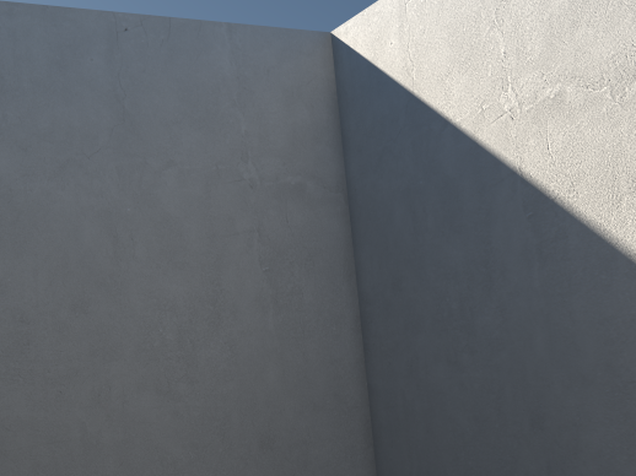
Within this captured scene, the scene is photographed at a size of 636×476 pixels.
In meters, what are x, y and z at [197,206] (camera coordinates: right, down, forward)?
(-0.59, -0.15, 5.32)

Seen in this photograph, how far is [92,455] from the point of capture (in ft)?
15.8

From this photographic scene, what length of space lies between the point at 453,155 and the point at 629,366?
4.49 feet

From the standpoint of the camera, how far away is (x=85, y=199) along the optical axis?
503 cm

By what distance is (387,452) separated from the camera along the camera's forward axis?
216 inches

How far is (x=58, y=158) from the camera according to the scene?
16.4 ft

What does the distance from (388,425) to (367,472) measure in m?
0.29

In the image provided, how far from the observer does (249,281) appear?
5.39 metres

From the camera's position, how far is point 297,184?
564 centimetres

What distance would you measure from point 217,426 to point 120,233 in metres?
1.03

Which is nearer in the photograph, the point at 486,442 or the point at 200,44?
the point at 486,442

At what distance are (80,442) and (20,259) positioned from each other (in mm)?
862

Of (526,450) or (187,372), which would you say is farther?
(187,372)

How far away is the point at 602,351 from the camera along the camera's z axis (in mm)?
4258

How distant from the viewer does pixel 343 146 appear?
5.82 metres

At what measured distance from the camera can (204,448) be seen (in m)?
5.10

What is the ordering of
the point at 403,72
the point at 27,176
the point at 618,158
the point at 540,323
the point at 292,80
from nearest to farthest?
1. the point at 618,158
2. the point at 540,323
3. the point at 27,176
4. the point at 403,72
5. the point at 292,80

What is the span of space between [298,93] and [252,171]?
52 cm

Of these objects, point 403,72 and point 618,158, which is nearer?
point 618,158

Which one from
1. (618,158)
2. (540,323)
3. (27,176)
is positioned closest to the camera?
(618,158)

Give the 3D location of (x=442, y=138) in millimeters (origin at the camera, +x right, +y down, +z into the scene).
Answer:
(571, -454, 5108)

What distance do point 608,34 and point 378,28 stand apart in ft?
5.03

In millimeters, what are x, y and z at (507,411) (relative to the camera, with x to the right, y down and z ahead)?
(828, 757, 4717)
